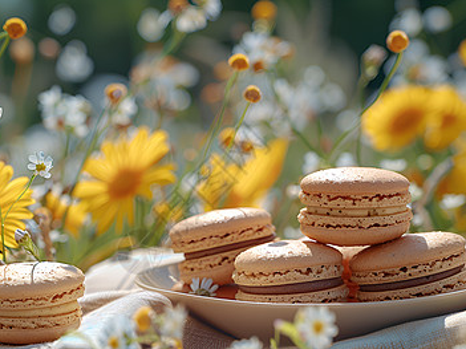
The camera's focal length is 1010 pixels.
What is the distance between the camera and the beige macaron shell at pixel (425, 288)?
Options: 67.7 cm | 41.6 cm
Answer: 41.6 cm
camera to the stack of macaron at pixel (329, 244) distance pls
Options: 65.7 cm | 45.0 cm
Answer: 45.0 cm
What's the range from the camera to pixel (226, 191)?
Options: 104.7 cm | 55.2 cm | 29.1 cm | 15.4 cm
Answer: 55.2 cm
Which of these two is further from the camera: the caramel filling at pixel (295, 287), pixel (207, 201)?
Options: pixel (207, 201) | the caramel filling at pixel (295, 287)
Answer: pixel (207, 201)
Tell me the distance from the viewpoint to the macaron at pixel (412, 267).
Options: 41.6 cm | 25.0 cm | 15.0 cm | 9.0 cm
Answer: 41.6 cm
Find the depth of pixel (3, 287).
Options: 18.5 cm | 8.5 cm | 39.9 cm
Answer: 39.9 cm
